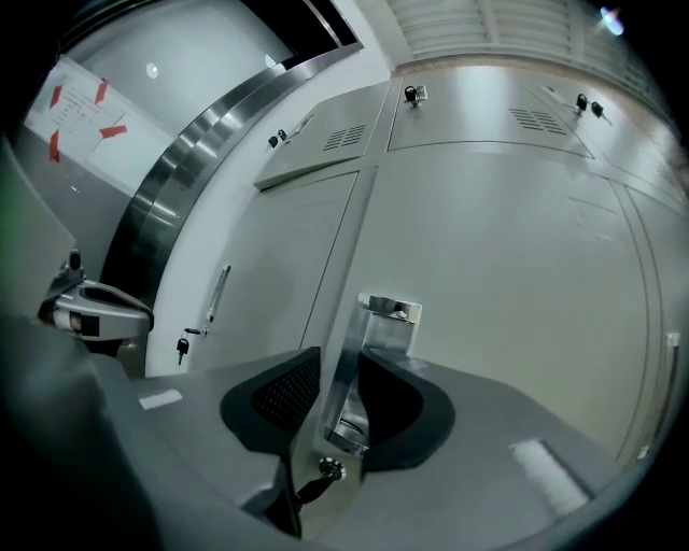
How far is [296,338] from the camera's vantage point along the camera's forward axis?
0.138 metres

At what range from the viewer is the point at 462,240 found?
100 mm

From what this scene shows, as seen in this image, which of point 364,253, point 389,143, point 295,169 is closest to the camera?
point 364,253

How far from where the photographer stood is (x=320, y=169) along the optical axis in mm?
233

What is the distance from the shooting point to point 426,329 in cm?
9.3

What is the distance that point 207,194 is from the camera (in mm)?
264

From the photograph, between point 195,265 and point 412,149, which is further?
point 195,265

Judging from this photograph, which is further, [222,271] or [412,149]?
[222,271]

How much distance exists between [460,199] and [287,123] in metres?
0.560

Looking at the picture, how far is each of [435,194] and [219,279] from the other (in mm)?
359

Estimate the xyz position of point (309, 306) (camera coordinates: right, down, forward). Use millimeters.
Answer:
(-32, 32, 144)

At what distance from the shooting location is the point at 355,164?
0.193m

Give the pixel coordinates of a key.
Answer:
(314, 490)

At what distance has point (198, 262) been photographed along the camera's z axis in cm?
27.2

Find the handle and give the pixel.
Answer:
(352, 375)

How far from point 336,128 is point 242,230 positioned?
27.8 centimetres

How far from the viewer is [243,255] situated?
0.248 meters

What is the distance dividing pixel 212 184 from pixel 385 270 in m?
0.396

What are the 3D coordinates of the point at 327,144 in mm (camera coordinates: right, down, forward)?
(-30, -224, 246)
